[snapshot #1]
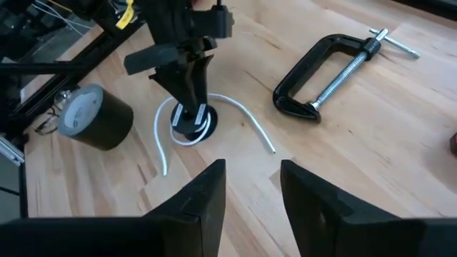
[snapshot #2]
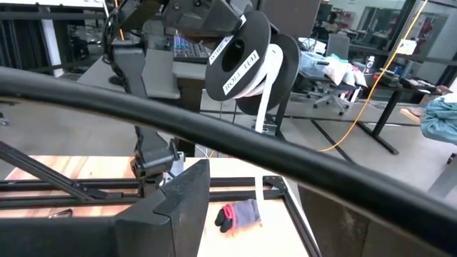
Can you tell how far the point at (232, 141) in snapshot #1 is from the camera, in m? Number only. 0.346
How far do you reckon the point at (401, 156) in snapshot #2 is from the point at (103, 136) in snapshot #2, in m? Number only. 3.102
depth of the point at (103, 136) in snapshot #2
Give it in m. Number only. 2.000
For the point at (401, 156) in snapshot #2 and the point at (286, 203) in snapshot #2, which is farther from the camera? point at (401, 156) in snapshot #2
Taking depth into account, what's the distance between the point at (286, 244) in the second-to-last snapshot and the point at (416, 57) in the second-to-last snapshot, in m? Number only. 0.286
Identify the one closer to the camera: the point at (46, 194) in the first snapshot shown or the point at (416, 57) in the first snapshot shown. point at (416, 57) in the first snapshot shown
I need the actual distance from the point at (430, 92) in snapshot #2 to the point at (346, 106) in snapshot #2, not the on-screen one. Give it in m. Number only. 1.234
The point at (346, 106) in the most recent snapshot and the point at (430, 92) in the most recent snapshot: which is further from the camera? point at (346, 106) in the most recent snapshot
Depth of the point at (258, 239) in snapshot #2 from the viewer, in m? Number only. 0.544
